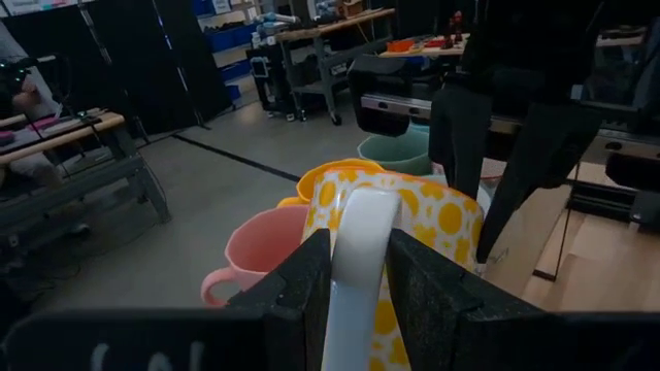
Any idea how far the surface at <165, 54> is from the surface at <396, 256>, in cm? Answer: 507.7 centimetres.
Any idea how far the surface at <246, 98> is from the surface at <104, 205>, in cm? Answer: 323.3 centimetres.
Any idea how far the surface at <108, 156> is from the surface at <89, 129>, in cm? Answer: 65.4 centimetres.
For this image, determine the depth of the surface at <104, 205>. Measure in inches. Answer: 106.5 inches.
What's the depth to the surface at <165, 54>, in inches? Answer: 169.9 inches.
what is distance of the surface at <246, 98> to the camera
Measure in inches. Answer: 215.1 inches.
